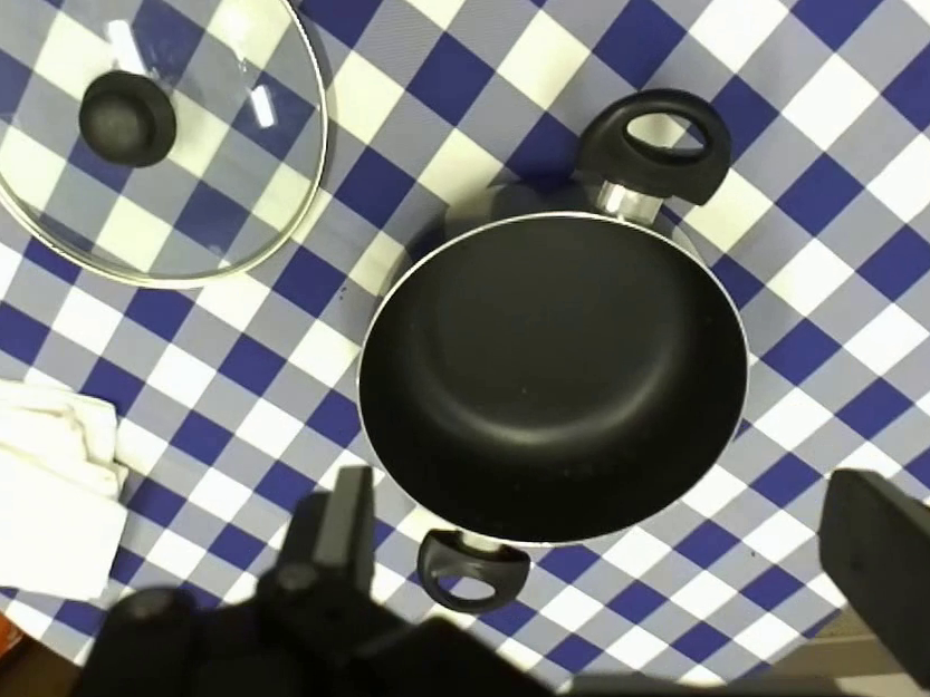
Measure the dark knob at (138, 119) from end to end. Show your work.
Real size ~ 5.4 cm
Opposite edges: (79, 119), (175, 119)
Size in the image = 175 - 79 = 96 px
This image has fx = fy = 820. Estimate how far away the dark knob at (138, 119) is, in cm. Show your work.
Depth = focal length * real size / size in the image = 820 * 5.4 / 96 = 46.1 cm
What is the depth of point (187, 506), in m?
0.71
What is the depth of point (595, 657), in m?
0.79
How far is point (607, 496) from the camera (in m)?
0.60
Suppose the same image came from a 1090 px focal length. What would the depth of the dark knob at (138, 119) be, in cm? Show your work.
Depth = focal length * real size / size in the image = 1090 * 5.4 / 96 = 61.3 cm
